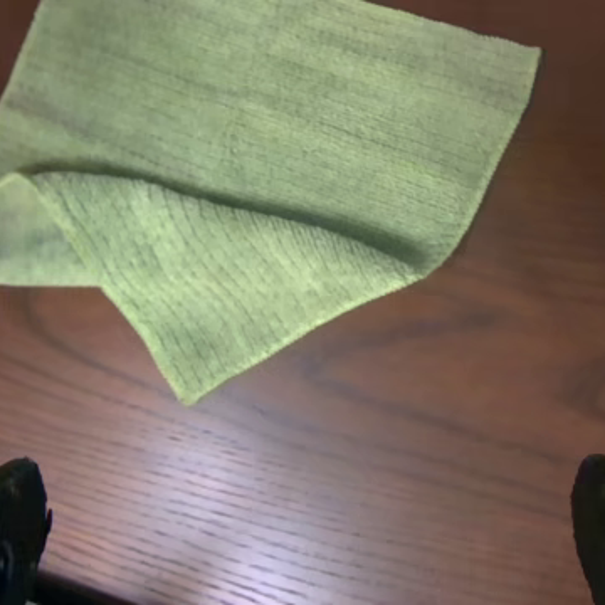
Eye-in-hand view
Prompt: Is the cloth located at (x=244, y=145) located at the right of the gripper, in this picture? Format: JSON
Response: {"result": false}

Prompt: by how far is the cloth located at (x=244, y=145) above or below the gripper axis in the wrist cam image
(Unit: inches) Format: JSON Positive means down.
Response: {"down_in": -0.8}

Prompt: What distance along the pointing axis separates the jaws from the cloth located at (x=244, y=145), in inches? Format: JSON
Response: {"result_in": 10.0}

